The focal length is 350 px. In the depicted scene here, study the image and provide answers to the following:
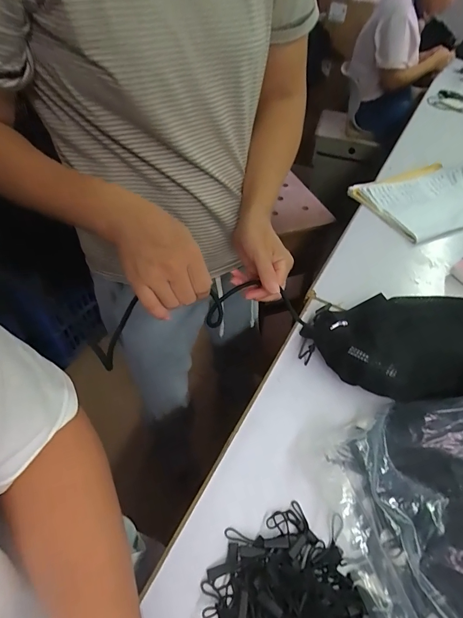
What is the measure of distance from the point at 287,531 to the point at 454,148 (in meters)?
1.114

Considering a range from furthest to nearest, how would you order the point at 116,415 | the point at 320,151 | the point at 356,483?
1. the point at 320,151
2. the point at 116,415
3. the point at 356,483

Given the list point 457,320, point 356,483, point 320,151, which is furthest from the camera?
point 320,151

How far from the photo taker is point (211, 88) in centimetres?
42.3

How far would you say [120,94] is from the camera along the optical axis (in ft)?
1.232

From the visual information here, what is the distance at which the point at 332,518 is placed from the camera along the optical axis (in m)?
0.352

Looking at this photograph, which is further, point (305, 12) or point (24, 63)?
point (305, 12)

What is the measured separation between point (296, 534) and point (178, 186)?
1.376 ft

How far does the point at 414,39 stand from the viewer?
1.445 m

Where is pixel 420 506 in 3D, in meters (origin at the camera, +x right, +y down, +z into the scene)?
(0.169, 0.176, 0.304)

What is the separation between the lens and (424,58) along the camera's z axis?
151.5cm

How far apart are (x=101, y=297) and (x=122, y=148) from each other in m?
0.273

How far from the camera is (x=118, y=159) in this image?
1.432 feet

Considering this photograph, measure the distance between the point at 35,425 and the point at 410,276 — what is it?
2.052 ft

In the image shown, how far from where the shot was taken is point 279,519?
0.349 metres

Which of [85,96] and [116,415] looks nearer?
[85,96]

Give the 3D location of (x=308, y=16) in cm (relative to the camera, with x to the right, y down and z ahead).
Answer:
(10.4, -39.0, 47.2)

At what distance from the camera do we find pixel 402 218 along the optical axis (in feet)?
2.399

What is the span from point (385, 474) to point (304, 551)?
0.351 feet

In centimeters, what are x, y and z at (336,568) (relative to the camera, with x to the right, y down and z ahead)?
(9.9, 24.2, 32.2)

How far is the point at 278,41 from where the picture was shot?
0.464m

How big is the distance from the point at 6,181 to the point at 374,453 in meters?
0.457

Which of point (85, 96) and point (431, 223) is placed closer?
point (85, 96)
